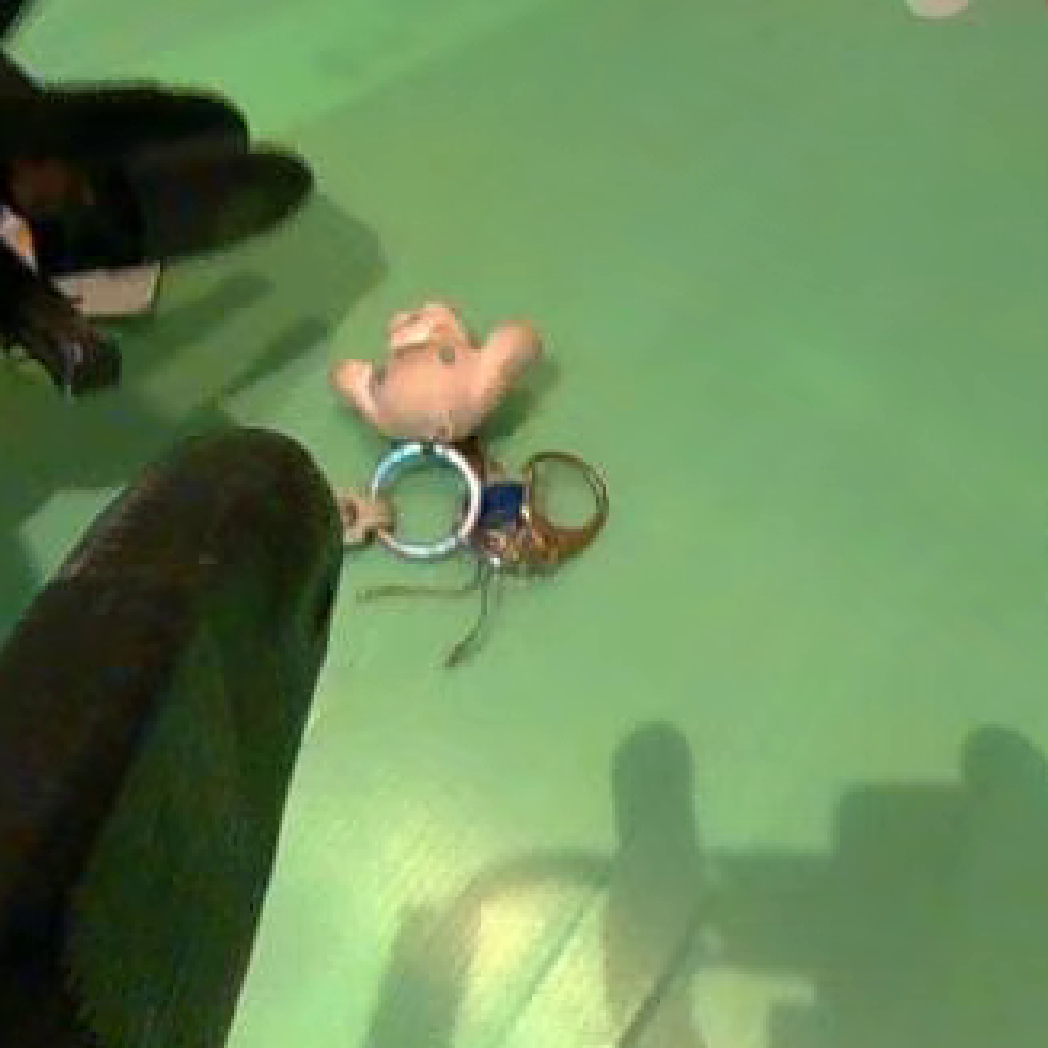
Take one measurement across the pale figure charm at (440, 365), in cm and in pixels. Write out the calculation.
Actual span: about 3.6 cm
Opposite edges: (395, 317), (489, 418)
Span in pixels = sqrt((489 - 395)^2 + (418 - 317)^2) = 138 px
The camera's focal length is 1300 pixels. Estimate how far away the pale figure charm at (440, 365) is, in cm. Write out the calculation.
Depth = focal length * actual span / span in pixels = 1300 * 3.6 / 138 = 33.9 cm
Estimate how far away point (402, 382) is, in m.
0.31
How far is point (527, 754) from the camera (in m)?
0.28
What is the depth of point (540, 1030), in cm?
25.0
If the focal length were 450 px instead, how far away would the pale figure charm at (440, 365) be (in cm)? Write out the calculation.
Depth = focal length * actual span / span in pixels = 450 * 3.6 / 138 = 11.7 cm
